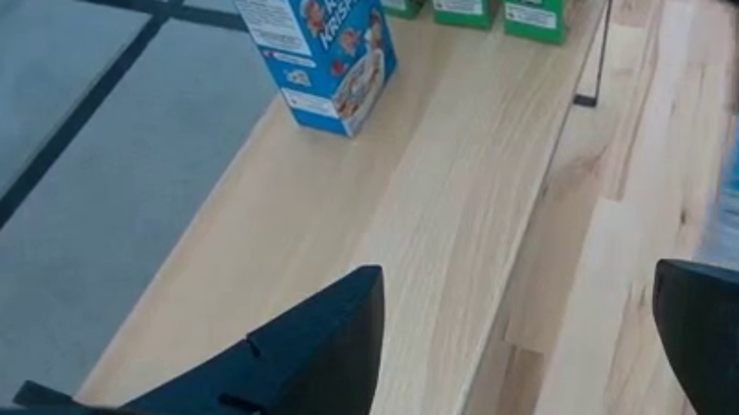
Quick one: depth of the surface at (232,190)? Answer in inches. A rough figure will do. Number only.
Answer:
15
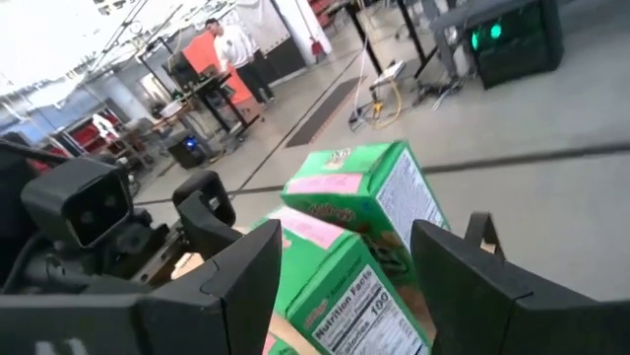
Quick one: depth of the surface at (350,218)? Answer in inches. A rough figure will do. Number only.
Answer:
7
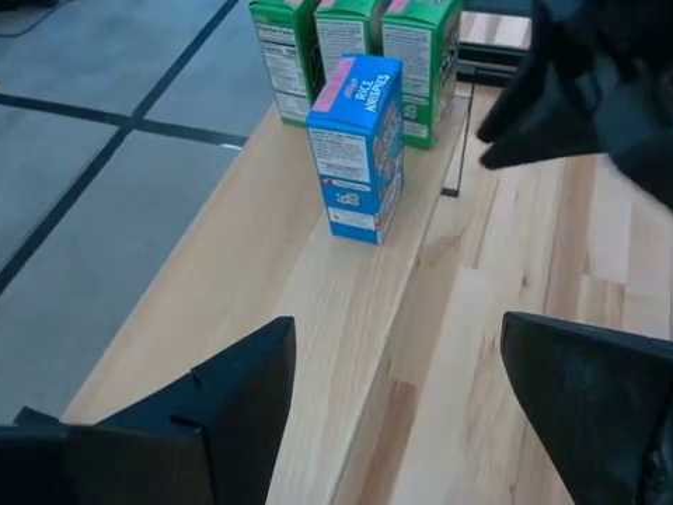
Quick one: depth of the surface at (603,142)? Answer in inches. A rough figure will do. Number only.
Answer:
7
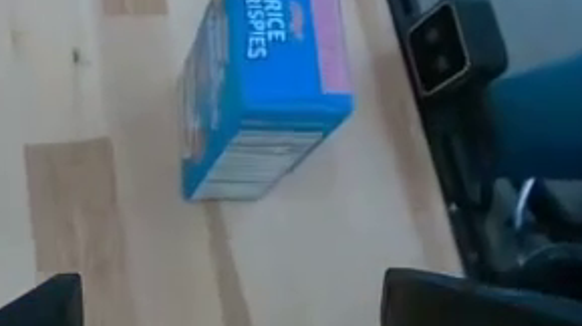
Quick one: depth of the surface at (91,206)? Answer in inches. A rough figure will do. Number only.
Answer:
13
